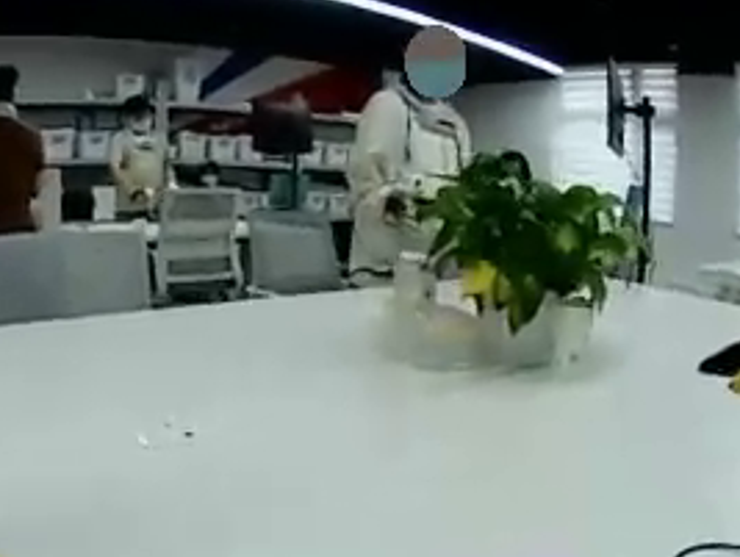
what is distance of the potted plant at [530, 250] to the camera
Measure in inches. 33.7 inches
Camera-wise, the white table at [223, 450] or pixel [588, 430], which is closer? the white table at [223, 450]
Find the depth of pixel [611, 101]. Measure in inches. 80.3 inches
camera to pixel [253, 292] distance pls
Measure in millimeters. 2893 millimeters
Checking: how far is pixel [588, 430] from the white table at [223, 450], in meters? 0.439 meters
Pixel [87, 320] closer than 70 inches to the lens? yep
